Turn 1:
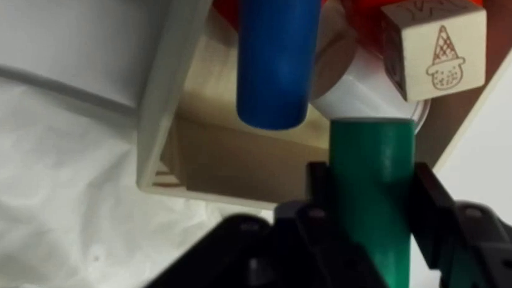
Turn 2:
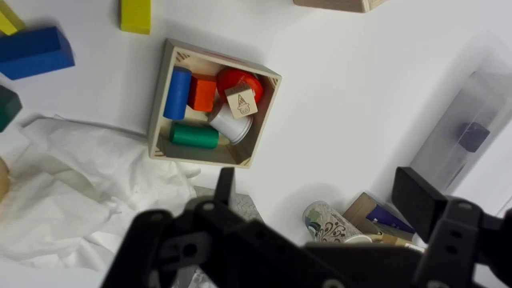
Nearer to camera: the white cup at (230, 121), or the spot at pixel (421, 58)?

For the white cup at (230, 121) versus the spot at pixel (421, 58), closer to the camera is the white cup at (230, 121).

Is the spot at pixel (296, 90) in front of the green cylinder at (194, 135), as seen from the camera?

no

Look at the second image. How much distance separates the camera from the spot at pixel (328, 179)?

The z-distance from the camera to the spot at pixel (328, 179) is 58 centimetres.

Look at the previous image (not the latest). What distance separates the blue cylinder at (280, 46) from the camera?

The camera's distance to the blue cylinder at (280, 46) comes out to 16 centimetres.

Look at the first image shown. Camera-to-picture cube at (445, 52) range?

In camera coordinates, the picture cube at (445, 52) has a depth of 16 centimetres.

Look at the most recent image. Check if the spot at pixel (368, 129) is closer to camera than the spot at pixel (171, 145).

no

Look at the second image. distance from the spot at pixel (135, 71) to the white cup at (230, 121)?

As the crow flies, the spot at pixel (135, 71) to the white cup at (230, 121) is 13 centimetres.

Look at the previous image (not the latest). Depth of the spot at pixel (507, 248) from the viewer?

The spot at pixel (507, 248) is at a depth of 10 centimetres.

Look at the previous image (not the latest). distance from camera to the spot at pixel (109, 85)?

Measured from the camera, the spot at pixel (109, 85) is 23 centimetres away.

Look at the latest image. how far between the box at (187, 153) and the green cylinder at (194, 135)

The distance separating the box at (187, 153) and the green cylinder at (194, 135) is roughly 3 centimetres.

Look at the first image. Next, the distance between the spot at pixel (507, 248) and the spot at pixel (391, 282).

As the crow flies, the spot at pixel (507, 248) to the spot at pixel (391, 282) is 6 centimetres.

